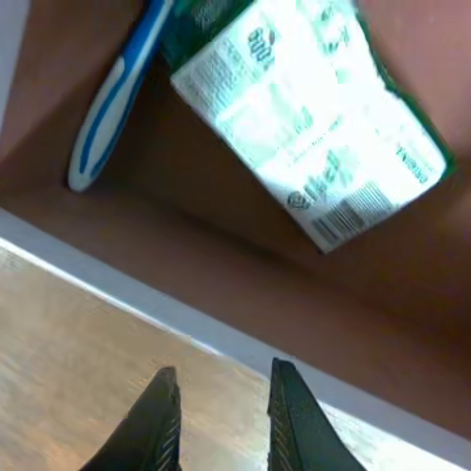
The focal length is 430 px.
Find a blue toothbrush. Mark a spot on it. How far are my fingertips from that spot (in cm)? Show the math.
Where the fingertips would meet: pixel (207, 390), depth: about 9.5 cm
Blue toothbrush: pixel (111, 105), depth: about 13.9 cm
Forward = object depth - fingertip depth = 13.9 - 9.5 = 4.4 cm
Right of the fingertips: about -3.1 cm
Down from the fingertips: about -7.7 cm
Total distance = sqrt(forward^2 + right^2 + down^2) = sqrt(4.4^2 + (-3.1)^2 + (-7.7)^2) = 9.4 cm
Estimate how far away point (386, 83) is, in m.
0.132
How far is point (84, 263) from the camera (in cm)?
11.0
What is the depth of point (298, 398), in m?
0.075
